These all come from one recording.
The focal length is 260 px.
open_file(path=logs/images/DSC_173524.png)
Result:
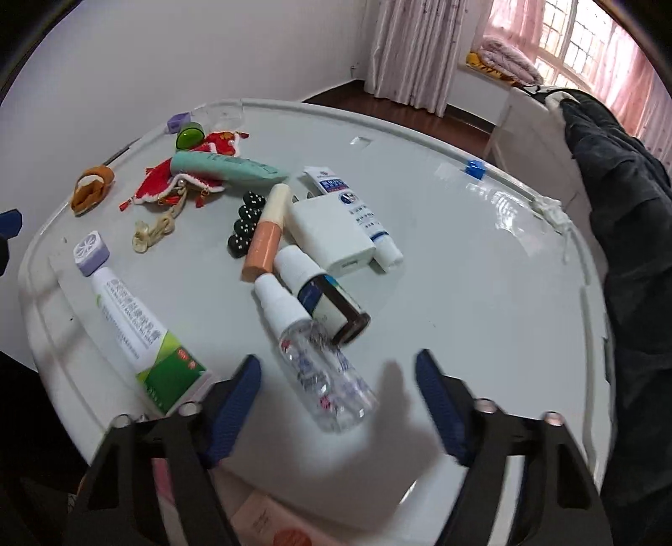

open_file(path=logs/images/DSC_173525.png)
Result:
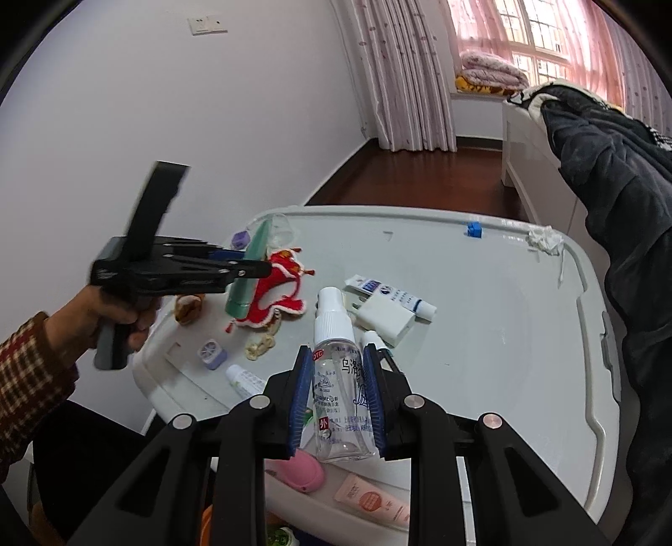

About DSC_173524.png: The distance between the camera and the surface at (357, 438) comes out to 11 centimeters.
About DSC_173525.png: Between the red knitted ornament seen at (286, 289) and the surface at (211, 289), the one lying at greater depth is the red knitted ornament seen at (286, 289).
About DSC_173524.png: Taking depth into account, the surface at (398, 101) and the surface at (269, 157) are 167 centimeters apart.
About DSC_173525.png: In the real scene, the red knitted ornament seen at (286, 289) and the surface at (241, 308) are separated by 11 centimeters, point to point.
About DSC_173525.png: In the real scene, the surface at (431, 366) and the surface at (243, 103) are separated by 97 centimeters, point to point.
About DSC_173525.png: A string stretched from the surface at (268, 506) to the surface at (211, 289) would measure 20 centimeters.
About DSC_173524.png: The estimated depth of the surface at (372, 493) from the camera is 10 centimeters.
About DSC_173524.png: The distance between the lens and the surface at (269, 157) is 23 centimeters.
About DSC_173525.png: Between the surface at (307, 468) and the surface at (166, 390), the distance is 23 centimeters.
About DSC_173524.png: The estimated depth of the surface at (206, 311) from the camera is 14 centimeters.
